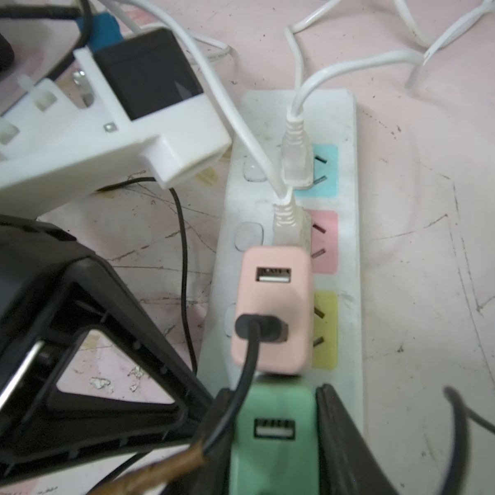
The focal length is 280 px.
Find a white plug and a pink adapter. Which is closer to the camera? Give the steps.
White plug: at (296, 148), depth ~ 14.1 cm
Pink adapter: at (274, 284), depth ~ 10.1 cm
Compare the depths: 10.1 < 14.1
Closer to the camera: pink adapter
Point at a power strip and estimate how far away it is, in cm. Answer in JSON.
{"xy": [330, 200], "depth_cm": 15.8}
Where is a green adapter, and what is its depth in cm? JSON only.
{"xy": [274, 466], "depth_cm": 7.9}
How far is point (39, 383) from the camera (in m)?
0.089
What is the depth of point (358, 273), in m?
0.146
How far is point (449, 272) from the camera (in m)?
0.169
